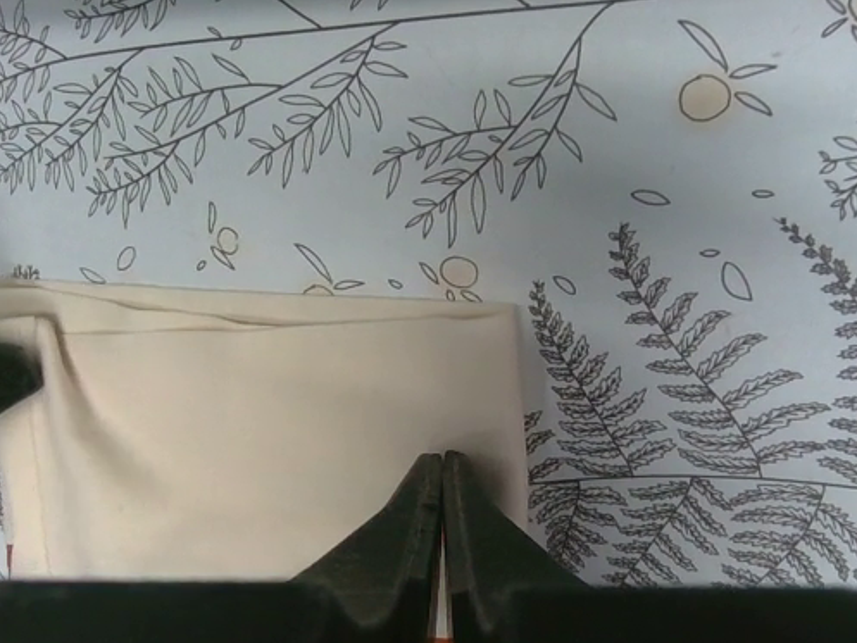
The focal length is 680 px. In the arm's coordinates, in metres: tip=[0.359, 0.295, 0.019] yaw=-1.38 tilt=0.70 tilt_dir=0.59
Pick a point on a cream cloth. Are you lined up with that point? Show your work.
Cream cloth: at (209, 435)
Where the gripper would land if lowered vertically: (447, 465)
Gap right in the picture ≈ -0.062 m
Gap up in the picture ≈ 0.002 m
Picture right, in the arm's axes = (cos(yaw), sin(yaw)) = (cos(-1.38), sin(-1.38)) = (0.190, -0.982)
Picture up, in the arm's axes = (-sin(yaw), cos(yaw)) = (0.982, 0.190)
Move = gap right × picture right + gap up × picture up = -0.062 × (0.190, -0.982) + 0.002 × (0.982, 0.190) = (-0.010, 0.061) m
New position = tip + move = (0.359, 0.295) + (-0.010, 0.061) = (0.349, 0.356) m
Length of the move = √((-0.010)² + 0.061²) = 0.062 m
Lined up (within 0.02 m)? 0.062 ≥ 0.02, so no
